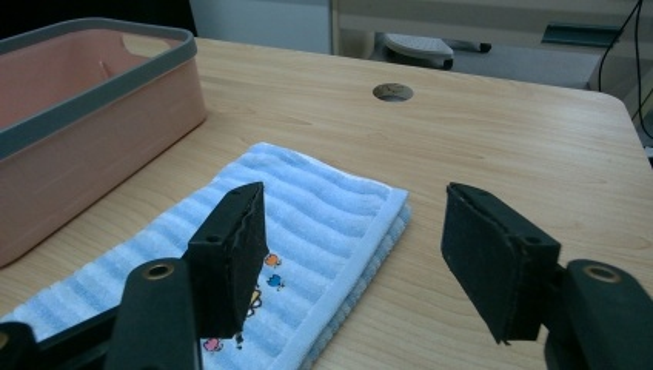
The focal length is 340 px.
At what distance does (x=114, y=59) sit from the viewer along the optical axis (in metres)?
0.41

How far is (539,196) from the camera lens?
0.884 ft

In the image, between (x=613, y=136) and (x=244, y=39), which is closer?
(x=613, y=136)

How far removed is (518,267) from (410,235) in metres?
0.18

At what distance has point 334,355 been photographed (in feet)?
0.60

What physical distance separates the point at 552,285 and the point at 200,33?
1.86 m

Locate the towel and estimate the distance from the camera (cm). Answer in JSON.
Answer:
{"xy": [324, 208], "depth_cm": 25.0}

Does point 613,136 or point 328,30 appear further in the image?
point 328,30

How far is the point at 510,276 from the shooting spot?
2.74 inches

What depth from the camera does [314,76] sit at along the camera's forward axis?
452mm

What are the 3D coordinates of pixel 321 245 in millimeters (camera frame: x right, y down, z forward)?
(-3, 41, 226)

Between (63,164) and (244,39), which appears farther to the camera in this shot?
(244,39)

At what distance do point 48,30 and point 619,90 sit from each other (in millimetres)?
1611

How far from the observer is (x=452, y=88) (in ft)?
1.35

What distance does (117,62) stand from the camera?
1.336 ft

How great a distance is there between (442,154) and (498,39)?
3.784ft

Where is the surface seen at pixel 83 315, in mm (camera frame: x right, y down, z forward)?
(-137, 74, 188)

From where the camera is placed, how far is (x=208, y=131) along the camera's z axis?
1.179 ft
